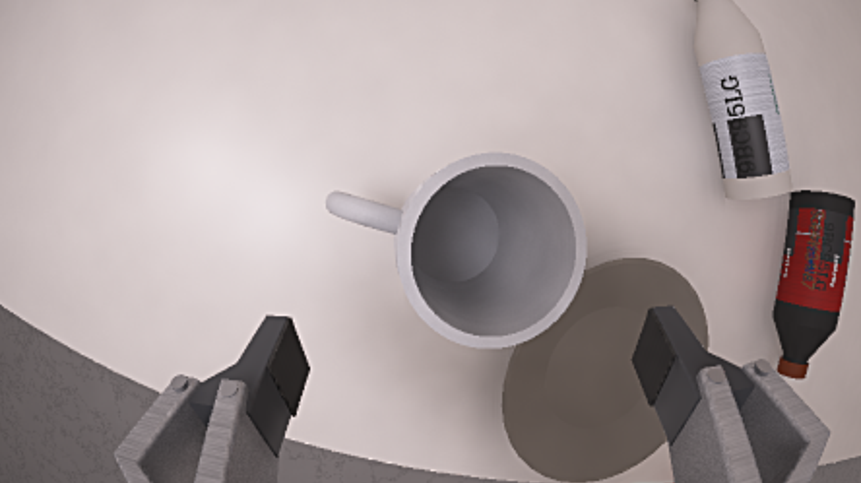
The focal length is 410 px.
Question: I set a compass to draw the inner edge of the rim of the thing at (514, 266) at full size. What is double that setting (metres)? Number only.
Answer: 0.062

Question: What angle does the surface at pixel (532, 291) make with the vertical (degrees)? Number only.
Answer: 1

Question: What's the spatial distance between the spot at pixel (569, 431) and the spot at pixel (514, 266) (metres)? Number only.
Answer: 0.134

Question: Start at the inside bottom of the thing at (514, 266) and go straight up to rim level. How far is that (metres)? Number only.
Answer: 0.085

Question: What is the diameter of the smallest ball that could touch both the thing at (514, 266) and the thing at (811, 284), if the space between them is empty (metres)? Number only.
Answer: 0.246

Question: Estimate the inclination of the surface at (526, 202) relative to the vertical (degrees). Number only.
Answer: 2

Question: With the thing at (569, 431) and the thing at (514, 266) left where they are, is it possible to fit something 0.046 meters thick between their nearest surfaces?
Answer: No

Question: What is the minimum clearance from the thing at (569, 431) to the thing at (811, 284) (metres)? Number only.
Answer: 0.092

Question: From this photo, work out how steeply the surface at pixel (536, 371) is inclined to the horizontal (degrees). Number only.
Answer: 29

